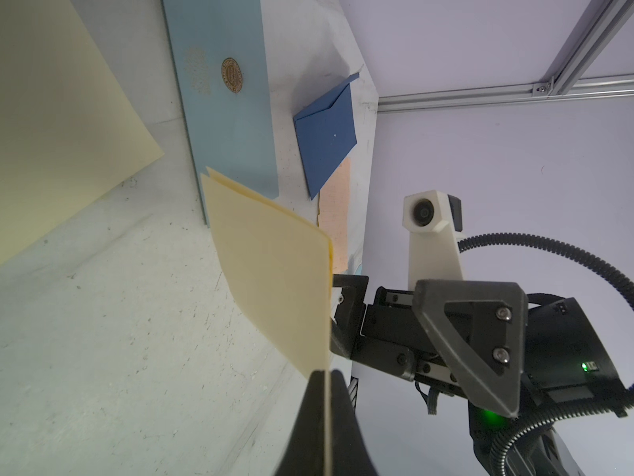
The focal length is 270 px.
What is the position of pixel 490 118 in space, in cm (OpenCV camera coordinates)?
(42.3, -27.1, 62.8)

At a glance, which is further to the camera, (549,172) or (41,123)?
(549,172)

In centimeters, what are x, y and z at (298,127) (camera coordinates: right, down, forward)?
(-2.4, -13.2, 34.0)

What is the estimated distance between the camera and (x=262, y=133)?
27.9 cm

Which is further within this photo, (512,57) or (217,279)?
(512,57)

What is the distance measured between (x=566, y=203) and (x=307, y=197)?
1.937 feet

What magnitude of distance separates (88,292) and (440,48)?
0.634 m

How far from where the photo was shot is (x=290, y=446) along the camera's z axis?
0.065 meters

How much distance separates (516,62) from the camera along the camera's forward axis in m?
0.521

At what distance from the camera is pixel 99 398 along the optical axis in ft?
0.558

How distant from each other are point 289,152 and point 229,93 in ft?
0.352

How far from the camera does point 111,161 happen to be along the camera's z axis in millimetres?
161

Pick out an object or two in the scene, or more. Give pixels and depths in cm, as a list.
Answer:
- round seal (232, 75): 23.4 cm

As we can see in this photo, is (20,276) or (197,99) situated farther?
(197,99)

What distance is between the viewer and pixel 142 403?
0.195m

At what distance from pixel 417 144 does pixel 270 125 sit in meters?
0.530

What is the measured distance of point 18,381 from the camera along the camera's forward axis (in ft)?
0.448

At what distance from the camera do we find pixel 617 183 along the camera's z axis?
52.8 cm
